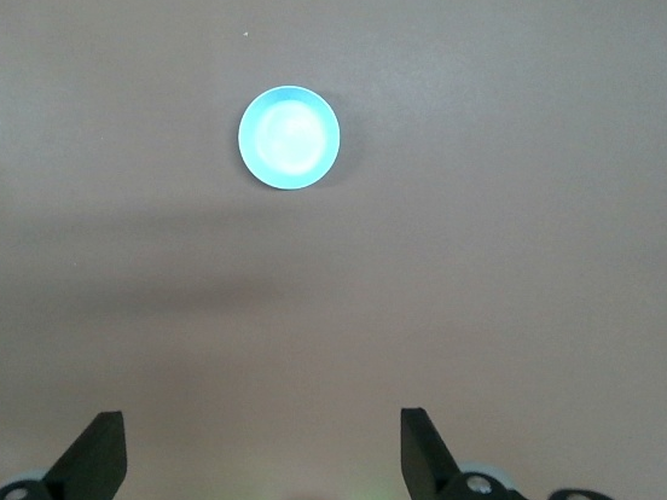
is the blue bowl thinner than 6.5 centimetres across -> no
